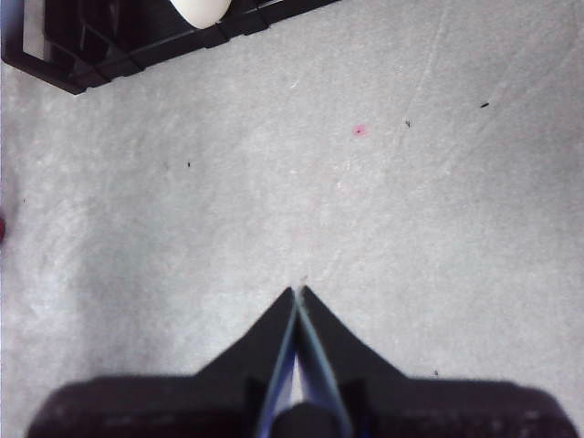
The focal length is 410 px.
Let me know the depth of the point at [34, 120]. Answer in centimetres. Number only. 47.2
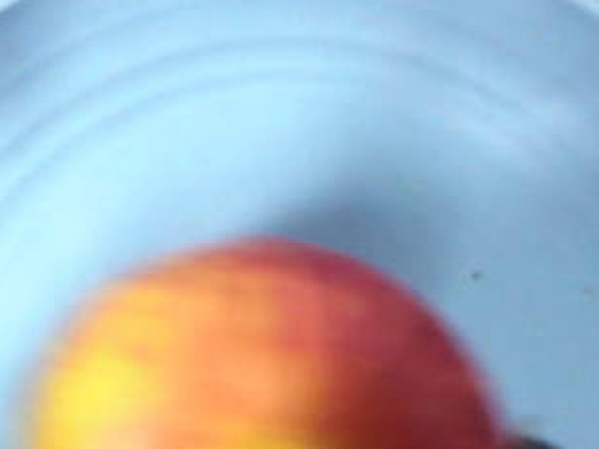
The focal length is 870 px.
Let me know the depth of the point at [222, 275]. Answer in centimetres. Number only. 11.3
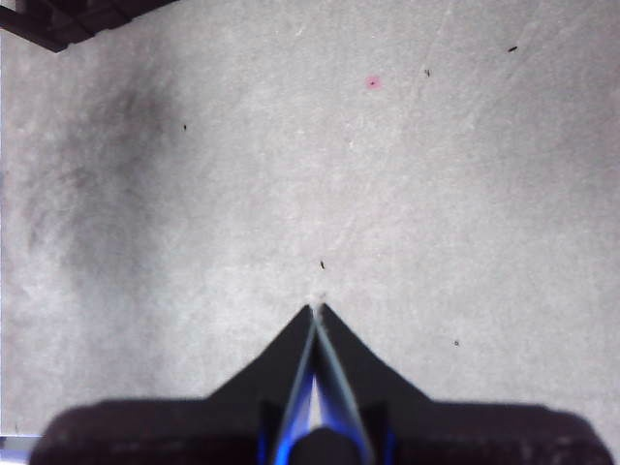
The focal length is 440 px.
Let me know the depth of the point at [580, 16]. Answer in centimetres. Number only. 26.7
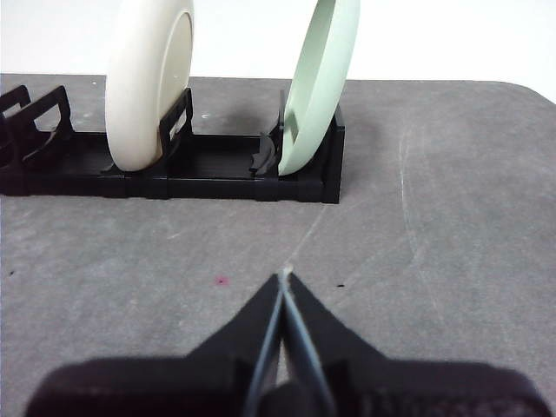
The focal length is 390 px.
Let me know the depth of the point at [1, 243]. Answer in centimetres. Number only. 33.2
